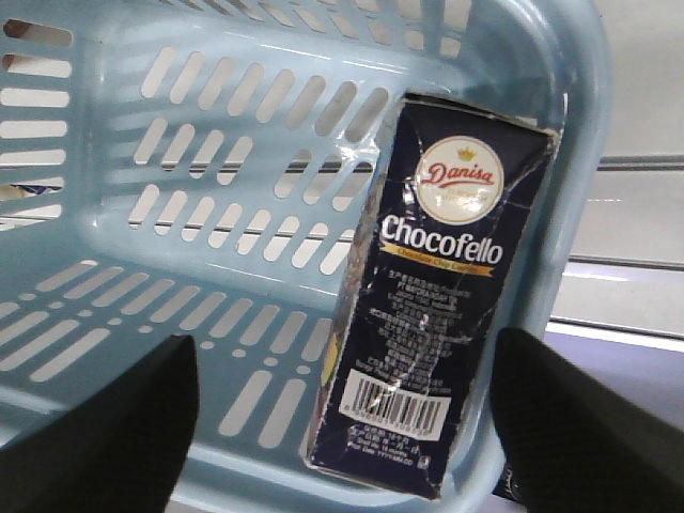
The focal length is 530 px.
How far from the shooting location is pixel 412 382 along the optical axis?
14.3 cm

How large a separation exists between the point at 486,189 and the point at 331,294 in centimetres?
19.5

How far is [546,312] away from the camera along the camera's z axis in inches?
5.77

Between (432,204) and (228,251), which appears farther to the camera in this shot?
(228,251)

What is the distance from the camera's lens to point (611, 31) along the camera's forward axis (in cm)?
30.8

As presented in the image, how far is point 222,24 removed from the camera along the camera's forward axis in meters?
0.295

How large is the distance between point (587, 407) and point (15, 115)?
312 millimetres

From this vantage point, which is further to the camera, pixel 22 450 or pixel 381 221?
pixel 381 221

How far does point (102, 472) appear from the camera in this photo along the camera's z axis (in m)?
0.076

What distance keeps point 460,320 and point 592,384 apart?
0.151ft

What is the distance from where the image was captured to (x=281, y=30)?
0.285 meters

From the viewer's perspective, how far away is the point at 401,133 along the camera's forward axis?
0.419 feet

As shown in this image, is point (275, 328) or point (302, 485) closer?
point (302, 485)

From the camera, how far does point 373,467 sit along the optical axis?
15.3cm

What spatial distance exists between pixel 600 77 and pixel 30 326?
26.1 centimetres

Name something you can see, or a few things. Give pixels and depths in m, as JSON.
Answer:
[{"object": "dark navy Chocofello box", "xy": [438, 310], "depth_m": 0.136}]

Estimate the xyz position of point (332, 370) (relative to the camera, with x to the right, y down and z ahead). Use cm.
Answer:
(-0.3, 3.9, 15.6)

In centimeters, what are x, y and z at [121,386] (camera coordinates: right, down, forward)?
(-3.7, 2.5, 9.1)
